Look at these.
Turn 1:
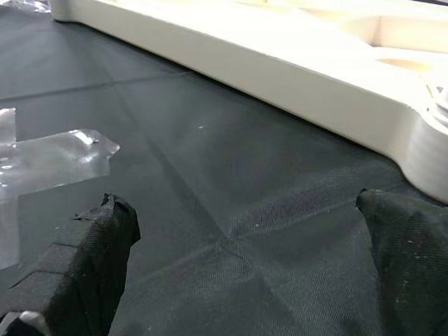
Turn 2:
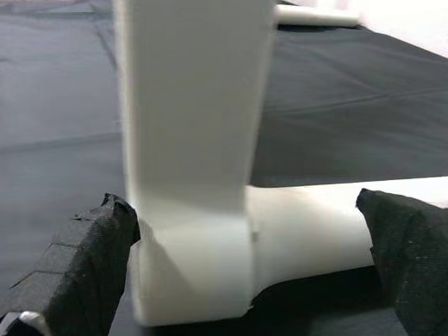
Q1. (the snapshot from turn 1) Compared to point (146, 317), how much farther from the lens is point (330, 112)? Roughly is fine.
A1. 4 inches

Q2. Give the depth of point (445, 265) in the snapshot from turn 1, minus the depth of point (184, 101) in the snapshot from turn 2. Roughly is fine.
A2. -1 inch

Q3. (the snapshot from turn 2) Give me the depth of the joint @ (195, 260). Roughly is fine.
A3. 4 inches

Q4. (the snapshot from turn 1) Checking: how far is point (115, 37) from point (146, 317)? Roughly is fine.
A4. 14 inches

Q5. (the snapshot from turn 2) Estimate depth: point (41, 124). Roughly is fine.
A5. 10 inches

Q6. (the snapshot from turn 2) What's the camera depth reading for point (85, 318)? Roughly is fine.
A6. 3 inches

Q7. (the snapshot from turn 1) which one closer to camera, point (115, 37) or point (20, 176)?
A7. Point (20, 176)

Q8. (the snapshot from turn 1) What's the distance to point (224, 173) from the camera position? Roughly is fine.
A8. 8 inches

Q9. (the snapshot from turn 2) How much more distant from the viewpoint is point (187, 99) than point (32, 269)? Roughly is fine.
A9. 1 inch

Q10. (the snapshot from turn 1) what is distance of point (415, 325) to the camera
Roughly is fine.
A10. 3 inches

